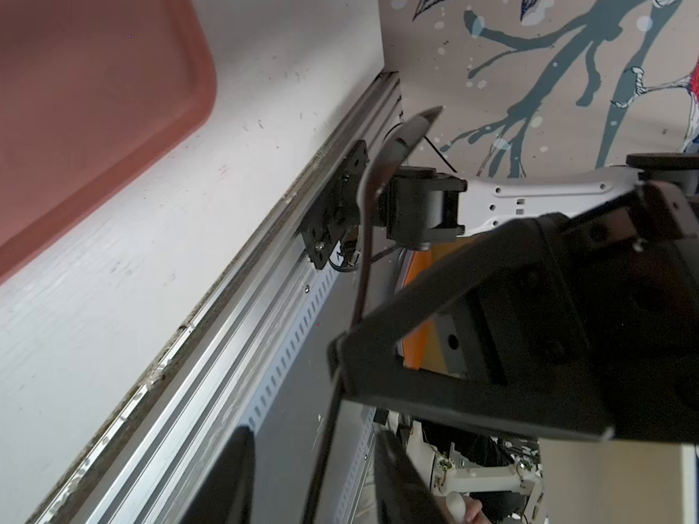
Compute the depth of pixel x=116, y=487 in camera coordinates. Report lengths in m.

0.229 m

Determine the additional camera distance of pixel x=657, y=94 over pixel x=229, y=288. Report lengths in m.

0.253 m

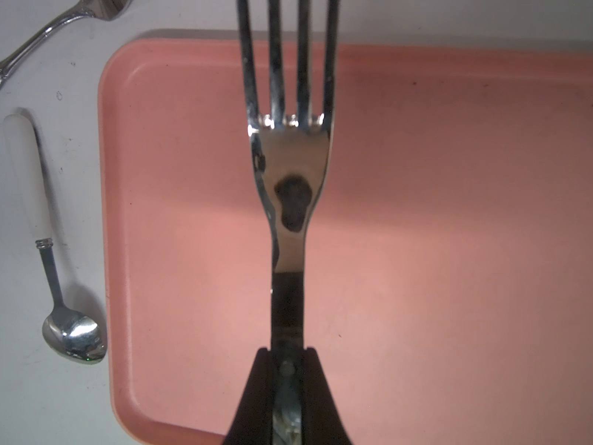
Compute the depth of pixel x=337, y=228 in camera coordinates. Report lengths in m.

0.164 m

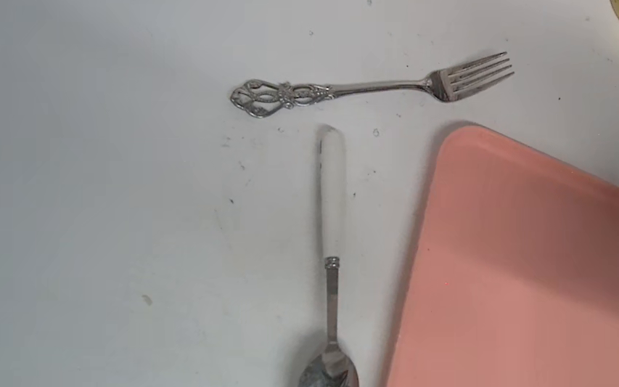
Compute the depth of pixel x=259, y=236 in camera coordinates. Report lengths in m.

0.307 m

